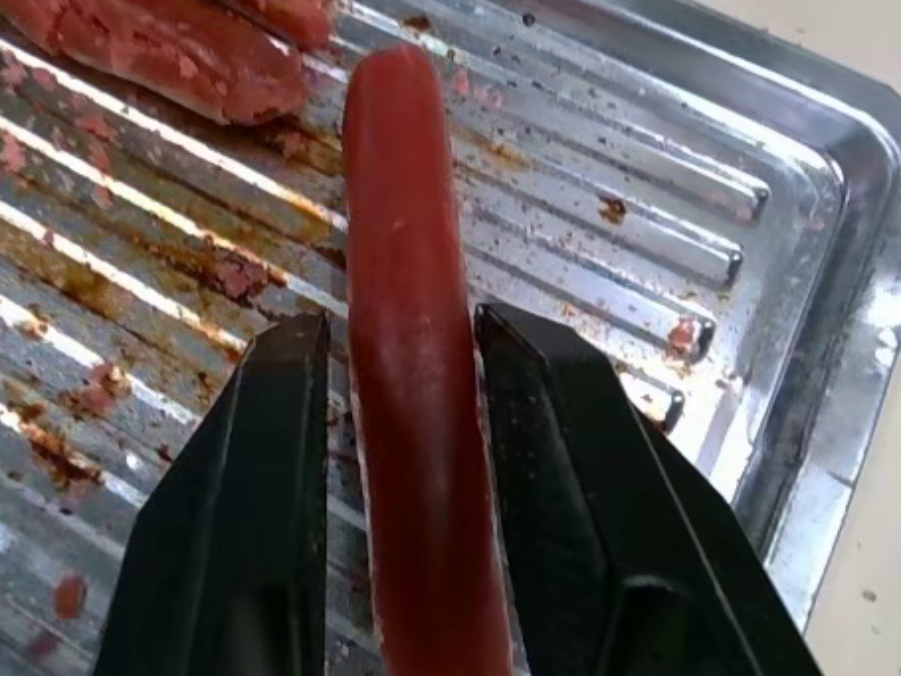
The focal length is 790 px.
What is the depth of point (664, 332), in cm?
12.1
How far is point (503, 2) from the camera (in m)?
0.14
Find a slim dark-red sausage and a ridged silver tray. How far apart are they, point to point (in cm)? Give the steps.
Slim dark-red sausage: at (412, 387), depth: about 9.7 cm
Ridged silver tray: at (856, 169), depth: about 13.0 cm
Difference across the image: about 8.3 cm
Depth difference = 13.0 - 9.7 = 3.3 cm
Distance = sqrt(difference across the image^2 + depth difference^2) = sqrt(8.3^2 + 3.3^2) = 8.9 cm
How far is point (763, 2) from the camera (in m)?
0.15
